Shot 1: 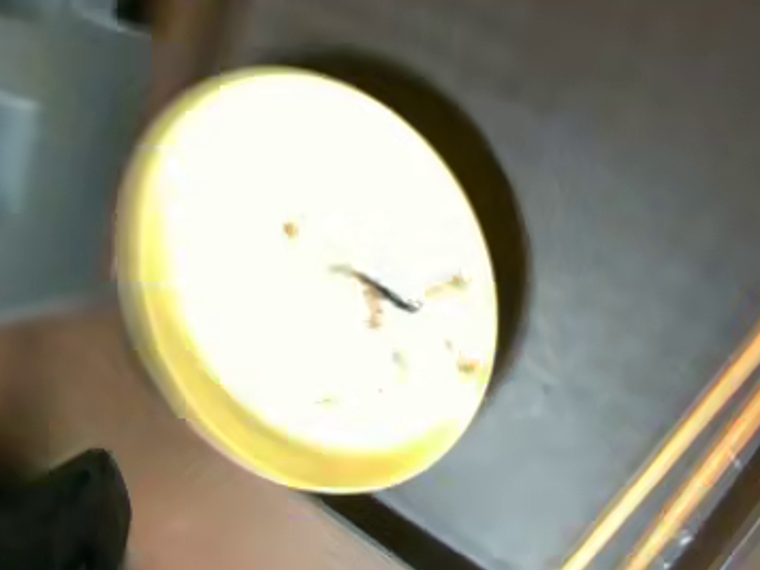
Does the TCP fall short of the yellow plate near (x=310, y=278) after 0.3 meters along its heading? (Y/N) N
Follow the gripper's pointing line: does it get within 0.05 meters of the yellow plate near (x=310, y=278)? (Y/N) N
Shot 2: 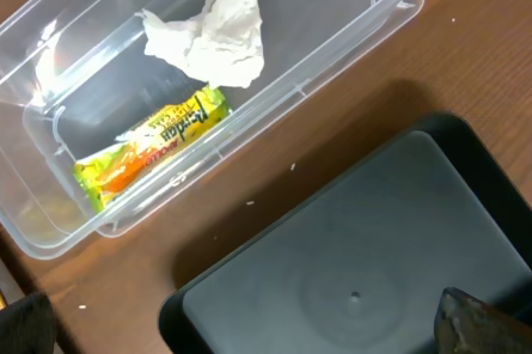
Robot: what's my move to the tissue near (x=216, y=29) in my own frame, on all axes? 0.016 meters to the left; 0.056 meters up; 0.238 meters forward
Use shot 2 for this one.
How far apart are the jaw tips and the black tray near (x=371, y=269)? 0.246 meters
